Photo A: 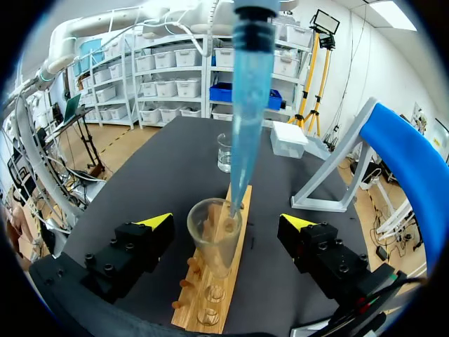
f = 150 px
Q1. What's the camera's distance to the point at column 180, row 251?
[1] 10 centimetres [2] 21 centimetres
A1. 2

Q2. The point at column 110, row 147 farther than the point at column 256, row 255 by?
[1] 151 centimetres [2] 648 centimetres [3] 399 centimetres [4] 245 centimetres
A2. 1

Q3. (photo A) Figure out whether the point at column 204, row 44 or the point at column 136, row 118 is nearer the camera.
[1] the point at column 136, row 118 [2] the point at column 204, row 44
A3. 2

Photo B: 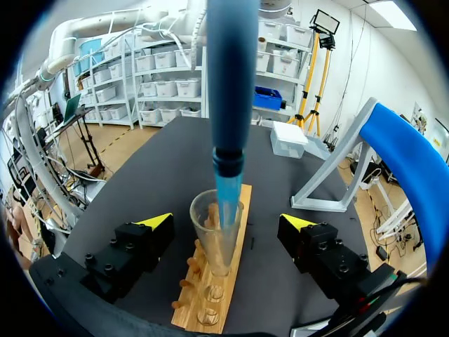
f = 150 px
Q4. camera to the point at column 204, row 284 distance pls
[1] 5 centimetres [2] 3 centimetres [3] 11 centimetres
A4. 3

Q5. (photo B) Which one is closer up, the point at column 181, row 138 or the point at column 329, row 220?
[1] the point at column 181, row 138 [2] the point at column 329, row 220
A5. 2

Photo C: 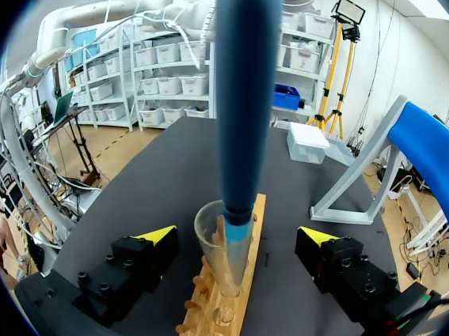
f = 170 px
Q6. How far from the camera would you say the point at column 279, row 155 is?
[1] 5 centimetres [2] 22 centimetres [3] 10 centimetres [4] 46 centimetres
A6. 4

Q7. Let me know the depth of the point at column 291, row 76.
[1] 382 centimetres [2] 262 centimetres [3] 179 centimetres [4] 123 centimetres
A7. 3

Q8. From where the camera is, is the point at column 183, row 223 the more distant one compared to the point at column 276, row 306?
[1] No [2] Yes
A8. 2

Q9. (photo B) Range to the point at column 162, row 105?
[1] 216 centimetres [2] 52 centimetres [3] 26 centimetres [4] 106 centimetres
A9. 1

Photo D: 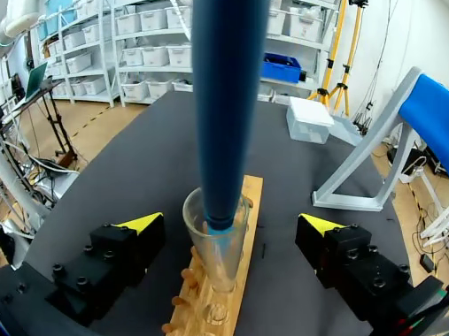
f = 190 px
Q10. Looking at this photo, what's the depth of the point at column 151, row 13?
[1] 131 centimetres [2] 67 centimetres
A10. 1

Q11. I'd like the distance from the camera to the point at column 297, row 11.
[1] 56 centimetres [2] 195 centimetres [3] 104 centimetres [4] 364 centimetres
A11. 3

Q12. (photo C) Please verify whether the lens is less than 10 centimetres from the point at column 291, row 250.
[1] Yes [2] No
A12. 2

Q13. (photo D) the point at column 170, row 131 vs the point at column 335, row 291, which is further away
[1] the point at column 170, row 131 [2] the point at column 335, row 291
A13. 1

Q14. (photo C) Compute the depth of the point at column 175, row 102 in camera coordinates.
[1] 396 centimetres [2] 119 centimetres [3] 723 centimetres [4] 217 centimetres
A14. 4

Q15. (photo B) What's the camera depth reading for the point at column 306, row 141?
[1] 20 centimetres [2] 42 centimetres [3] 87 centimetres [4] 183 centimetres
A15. 2

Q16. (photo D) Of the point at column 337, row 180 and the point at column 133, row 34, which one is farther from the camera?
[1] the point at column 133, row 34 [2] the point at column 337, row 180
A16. 1

